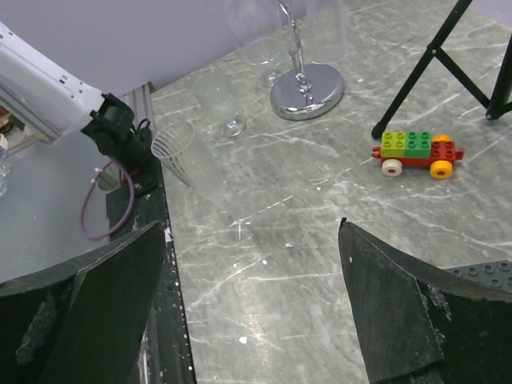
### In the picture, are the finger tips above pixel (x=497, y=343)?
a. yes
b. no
a

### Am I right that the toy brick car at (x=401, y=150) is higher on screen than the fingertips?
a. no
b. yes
b

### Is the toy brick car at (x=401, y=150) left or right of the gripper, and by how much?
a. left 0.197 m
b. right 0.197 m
b

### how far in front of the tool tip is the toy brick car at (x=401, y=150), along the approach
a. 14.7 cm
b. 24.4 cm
b

